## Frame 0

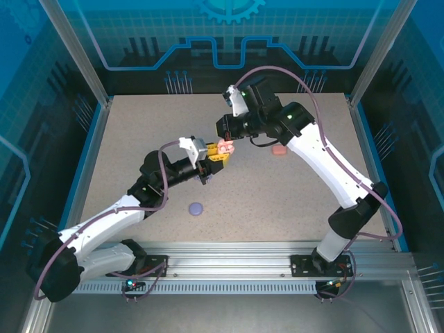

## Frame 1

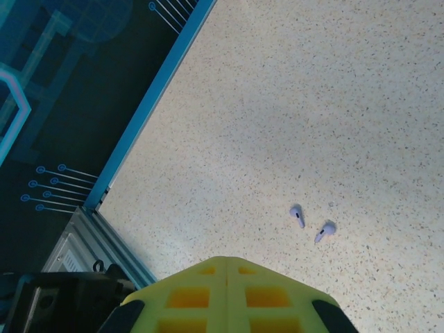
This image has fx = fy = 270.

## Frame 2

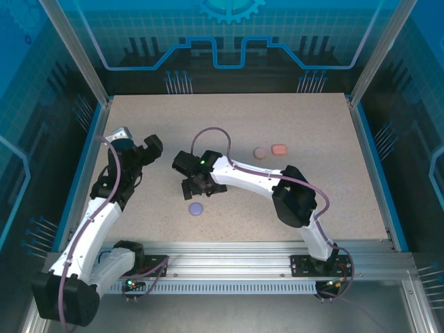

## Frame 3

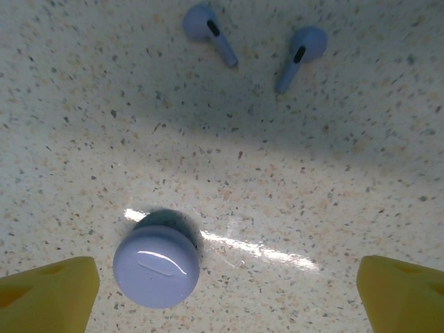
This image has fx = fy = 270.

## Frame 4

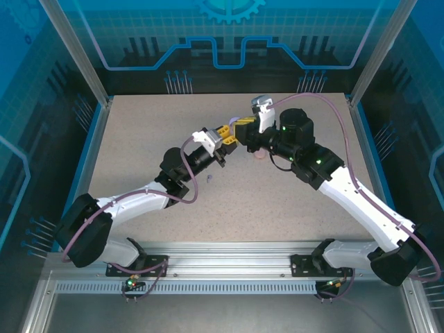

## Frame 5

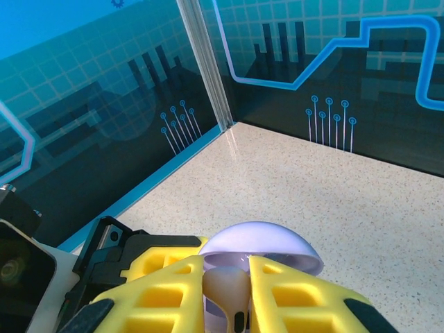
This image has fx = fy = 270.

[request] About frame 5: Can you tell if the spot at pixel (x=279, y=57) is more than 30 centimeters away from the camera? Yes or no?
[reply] Yes.
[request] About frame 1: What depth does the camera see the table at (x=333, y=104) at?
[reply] Approx. 43.2 centimeters.
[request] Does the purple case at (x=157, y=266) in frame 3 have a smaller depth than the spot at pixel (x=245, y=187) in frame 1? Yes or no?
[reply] Yes.
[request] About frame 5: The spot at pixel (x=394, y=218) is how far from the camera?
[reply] Approx. 49.0 centimeters.
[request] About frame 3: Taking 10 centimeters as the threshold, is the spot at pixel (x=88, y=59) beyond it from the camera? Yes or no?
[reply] Yes.
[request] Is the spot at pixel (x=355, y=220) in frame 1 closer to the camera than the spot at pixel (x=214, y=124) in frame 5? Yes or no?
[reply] Yes.
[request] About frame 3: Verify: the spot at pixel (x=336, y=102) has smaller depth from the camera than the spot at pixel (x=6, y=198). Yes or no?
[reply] Yes.
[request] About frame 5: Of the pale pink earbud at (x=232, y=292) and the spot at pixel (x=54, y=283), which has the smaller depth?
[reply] The pale pink earbud at (x=232, y=292).
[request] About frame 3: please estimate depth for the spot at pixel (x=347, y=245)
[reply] Approx. 15.8 centimeters.
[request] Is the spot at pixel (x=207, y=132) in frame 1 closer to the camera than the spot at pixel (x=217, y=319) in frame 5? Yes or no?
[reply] No.
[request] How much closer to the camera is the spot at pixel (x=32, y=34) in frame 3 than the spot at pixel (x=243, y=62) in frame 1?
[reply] 40.9 centimeters.
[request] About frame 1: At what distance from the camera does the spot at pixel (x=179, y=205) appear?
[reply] Approx. 53.6 centimeters.
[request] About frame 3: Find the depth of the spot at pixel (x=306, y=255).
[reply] Approx. 16.1 centimeters.
